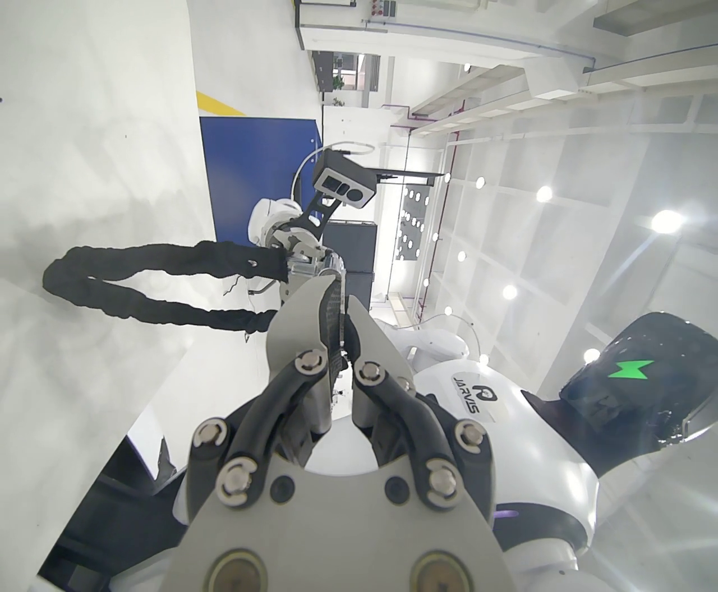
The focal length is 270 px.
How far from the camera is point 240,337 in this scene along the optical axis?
103.93 inches

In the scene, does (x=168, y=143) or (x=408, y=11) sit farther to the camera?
(x=408, y=11)

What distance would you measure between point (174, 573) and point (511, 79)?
690.0 cm

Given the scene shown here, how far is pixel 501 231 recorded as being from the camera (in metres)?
5.057

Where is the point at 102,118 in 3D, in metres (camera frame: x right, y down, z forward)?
(-0.265, -0.201, 0.271)

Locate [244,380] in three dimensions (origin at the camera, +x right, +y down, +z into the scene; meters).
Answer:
(-1.035, 0.842, 2.806)

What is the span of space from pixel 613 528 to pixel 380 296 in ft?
19.565

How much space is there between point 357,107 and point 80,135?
7.522 m

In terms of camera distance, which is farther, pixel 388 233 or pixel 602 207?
pixel 388 233

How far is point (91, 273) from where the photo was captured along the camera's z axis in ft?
0.626

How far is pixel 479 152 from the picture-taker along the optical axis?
18.732ft

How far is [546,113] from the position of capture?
164.10 inches

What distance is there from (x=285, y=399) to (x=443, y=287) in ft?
23.329

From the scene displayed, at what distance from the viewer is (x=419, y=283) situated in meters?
7.327

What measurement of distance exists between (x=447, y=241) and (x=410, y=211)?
121.1cm

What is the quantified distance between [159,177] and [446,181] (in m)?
7.508

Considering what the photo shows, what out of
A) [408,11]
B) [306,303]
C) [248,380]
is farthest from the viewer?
[408,11]

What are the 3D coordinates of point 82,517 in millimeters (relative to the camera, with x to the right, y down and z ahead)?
(-577, 479, 522)

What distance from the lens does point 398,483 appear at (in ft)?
0.202

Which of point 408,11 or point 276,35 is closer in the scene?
point 276,35

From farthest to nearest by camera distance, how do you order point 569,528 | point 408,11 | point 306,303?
point 408,11 → point 569,528 → point 306,303

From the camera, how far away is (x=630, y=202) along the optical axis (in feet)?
10.440

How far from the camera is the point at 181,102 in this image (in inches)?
16.97
